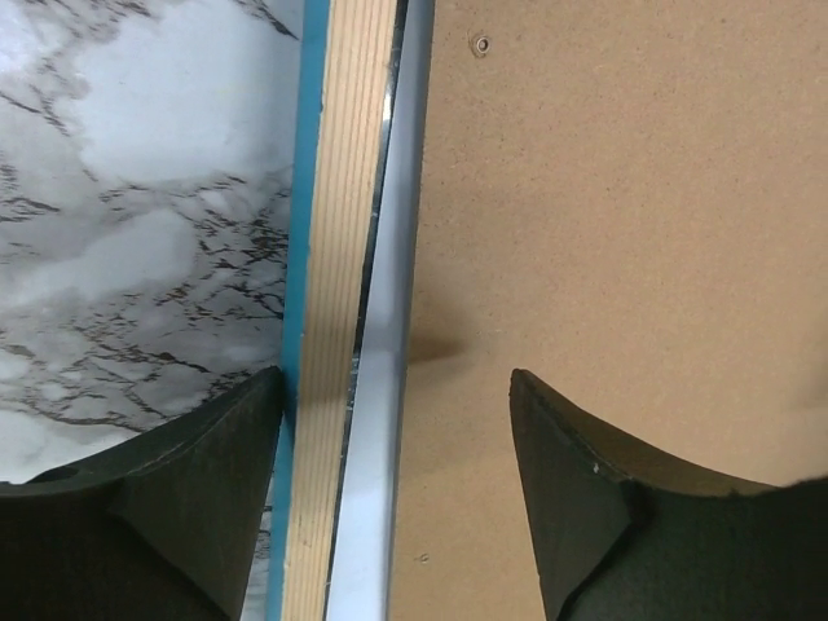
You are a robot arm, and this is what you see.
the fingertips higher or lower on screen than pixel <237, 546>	higher
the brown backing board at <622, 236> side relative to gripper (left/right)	right
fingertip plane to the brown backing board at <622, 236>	6 centimetres
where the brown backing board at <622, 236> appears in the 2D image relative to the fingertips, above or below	above
